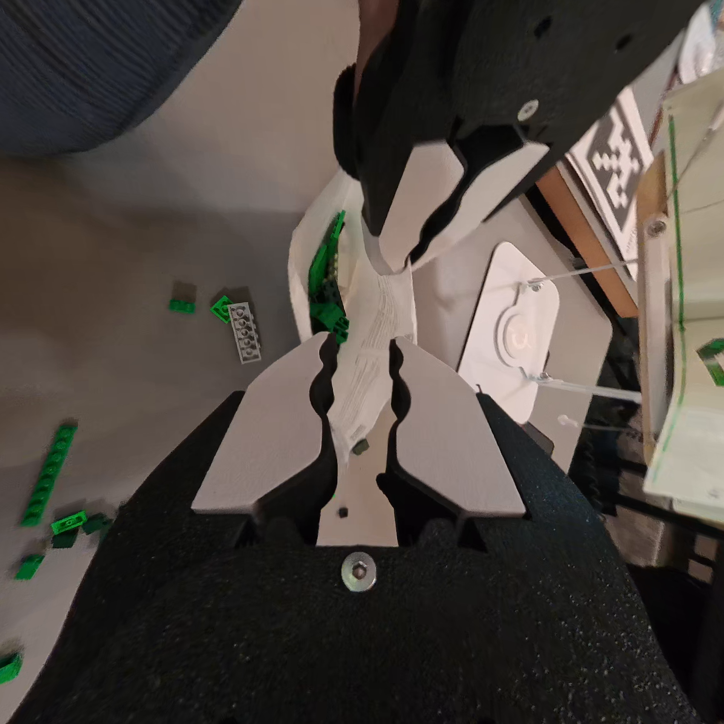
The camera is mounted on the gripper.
the long green plate at (48, 473) camera depth (metres): 0.194
sensor-to-grey brick at (245, 333) distance (metres): 0.253
measured distance the long green plate at (48, 473) to the surface at (48, 284) (metres): 0.121
distance from camera to the bag at (325, 281) (metres): 0.236
distance camera to the surface at (220, 434) (metres): 0.078
depth reading for the surface at (692, 549) (metres): 2.719
sensor-to-sleeve at (78, 59) distance (metres): 0.118
range delta the surface at (325, 94) minus the surface at (48, 284) (metres): 0.086
